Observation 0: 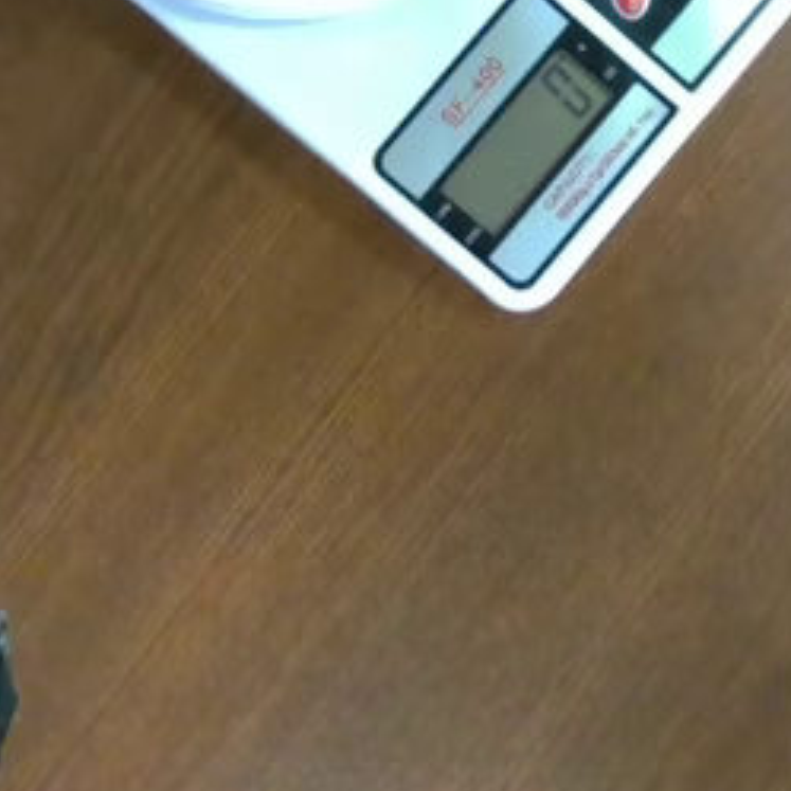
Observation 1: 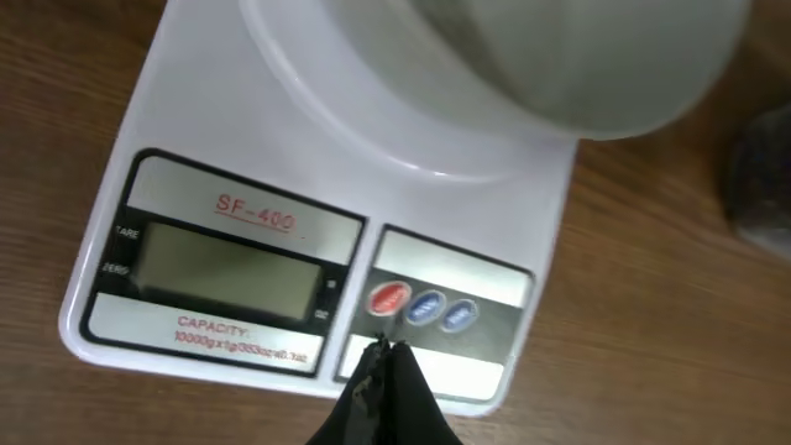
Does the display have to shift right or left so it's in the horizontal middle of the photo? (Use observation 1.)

right

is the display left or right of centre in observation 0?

right

